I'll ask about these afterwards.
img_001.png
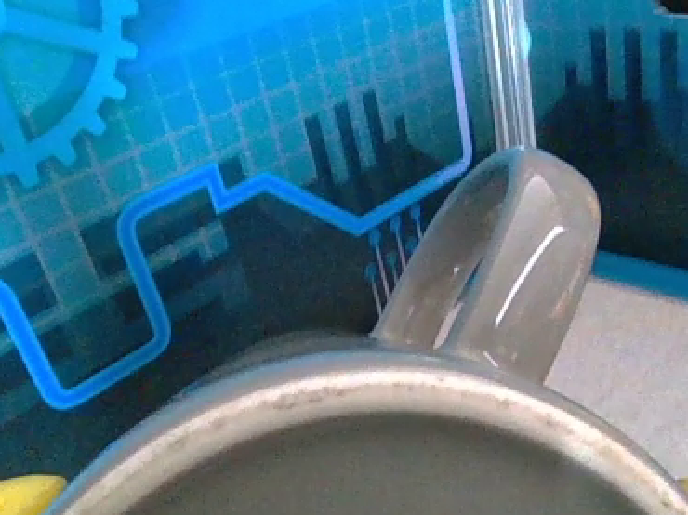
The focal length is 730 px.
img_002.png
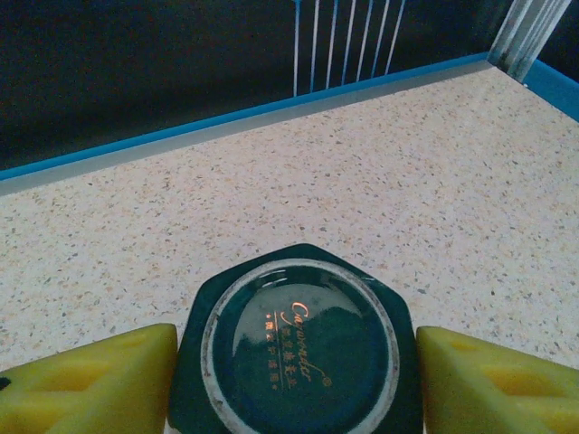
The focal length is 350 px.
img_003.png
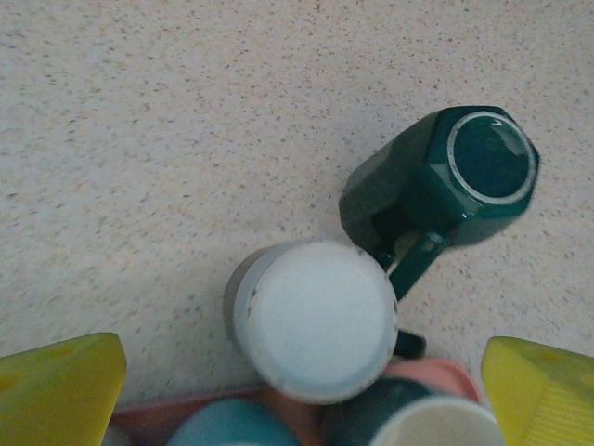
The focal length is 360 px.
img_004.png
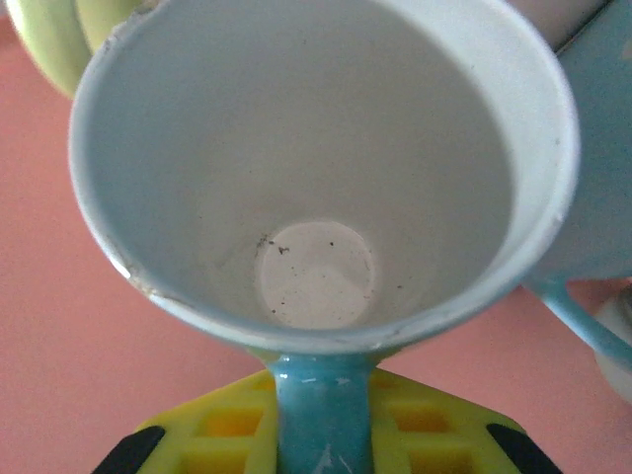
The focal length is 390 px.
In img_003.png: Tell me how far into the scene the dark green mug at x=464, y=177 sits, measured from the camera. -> Maybe 166 mm.
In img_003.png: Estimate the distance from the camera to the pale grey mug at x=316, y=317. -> The pale grey mug at x=316, y=317 sits about 151 mm away.
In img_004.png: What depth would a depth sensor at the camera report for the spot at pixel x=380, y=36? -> 86 mm.
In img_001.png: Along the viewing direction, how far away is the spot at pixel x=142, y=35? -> Approximately 633 mm.
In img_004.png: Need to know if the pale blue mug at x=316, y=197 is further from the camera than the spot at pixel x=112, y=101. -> yes
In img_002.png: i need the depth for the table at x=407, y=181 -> It's about 272 mm away.
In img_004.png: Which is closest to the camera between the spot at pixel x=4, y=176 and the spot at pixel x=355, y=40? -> The spot at pixel x=355, y=40, I think.
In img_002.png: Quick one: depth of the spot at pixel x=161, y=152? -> 291 mm from the camera.
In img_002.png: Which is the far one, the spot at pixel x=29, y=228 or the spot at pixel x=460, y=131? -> It would be the spot at pixel x=460, y=131.
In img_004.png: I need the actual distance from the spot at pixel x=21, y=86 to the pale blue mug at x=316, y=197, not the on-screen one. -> It's about 142 mm.
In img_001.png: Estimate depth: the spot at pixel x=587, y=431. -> Depth: 60 mm.
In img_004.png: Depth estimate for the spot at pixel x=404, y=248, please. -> Roughly 116 mm from the viewpoint.
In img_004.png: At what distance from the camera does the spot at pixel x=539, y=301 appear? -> The depth is 178 mm.
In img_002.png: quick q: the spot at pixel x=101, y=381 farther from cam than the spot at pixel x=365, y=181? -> no
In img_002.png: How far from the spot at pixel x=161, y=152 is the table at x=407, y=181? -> I'd say 200 mm.
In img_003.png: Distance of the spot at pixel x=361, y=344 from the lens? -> 153 mm.
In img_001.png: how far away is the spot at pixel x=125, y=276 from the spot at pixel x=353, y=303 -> About 301 mm.
